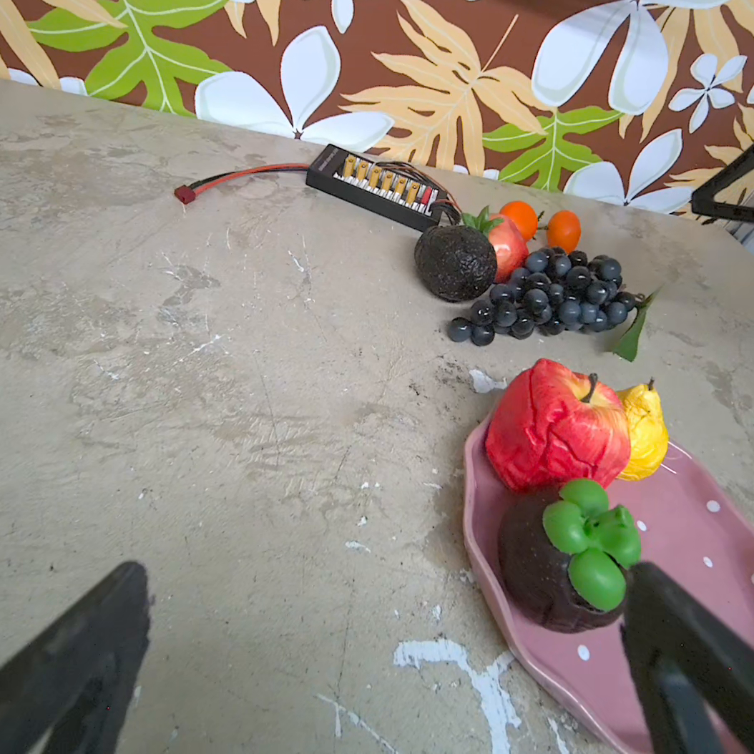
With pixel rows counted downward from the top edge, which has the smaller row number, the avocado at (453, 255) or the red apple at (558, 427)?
The avocado.
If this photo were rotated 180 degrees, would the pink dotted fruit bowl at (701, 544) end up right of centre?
No.
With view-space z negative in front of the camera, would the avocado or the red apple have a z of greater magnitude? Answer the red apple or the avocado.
The avocado.
